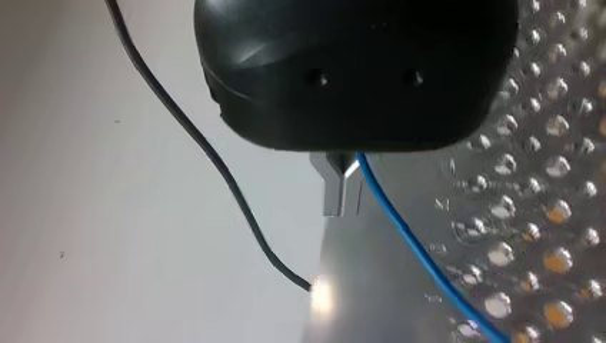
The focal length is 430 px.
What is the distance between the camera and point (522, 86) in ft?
0.661

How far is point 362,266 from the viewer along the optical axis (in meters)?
0.185

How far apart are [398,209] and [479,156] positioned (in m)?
0.043

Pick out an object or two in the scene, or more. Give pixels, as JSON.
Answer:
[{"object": "loose black wire", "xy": [216, 160]}, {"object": "blue cable", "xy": [406, 236]}]

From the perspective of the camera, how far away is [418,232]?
0.185 m

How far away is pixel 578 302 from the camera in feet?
0.516

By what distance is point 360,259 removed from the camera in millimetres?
187

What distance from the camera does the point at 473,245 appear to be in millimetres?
177

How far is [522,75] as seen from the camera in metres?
0.204

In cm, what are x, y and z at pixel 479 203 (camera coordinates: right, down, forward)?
(7.2, 0.8, 18.3)

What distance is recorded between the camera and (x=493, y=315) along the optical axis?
163mm

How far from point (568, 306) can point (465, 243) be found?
4.1 centimetres

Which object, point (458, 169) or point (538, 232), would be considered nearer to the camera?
point (538, 232)

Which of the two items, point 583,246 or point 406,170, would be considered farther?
point 406,170

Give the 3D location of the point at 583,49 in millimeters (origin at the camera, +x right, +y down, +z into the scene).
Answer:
(127, -63, 201)

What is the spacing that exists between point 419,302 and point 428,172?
5.8 cm

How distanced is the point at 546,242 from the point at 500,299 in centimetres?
2.9
